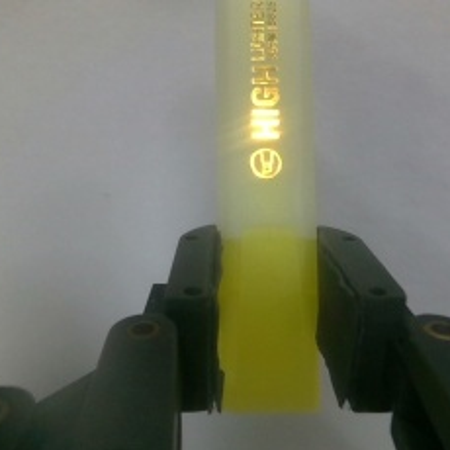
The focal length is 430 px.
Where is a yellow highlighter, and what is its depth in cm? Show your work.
Pixel: (267, 298)
Edge pixels: (220, 206), (314, 205)
Size in the image = sqrt((314 - 220)^2 + (206 - 205)^2) = 94 px
Physical size ≈ 1.9 cm
Depth = focal length * physical size / size in the image = 430 * 1.9 / 94 = 8.7 cm
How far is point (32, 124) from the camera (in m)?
0.180
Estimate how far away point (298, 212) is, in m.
0.084
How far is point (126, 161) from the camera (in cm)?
17.0
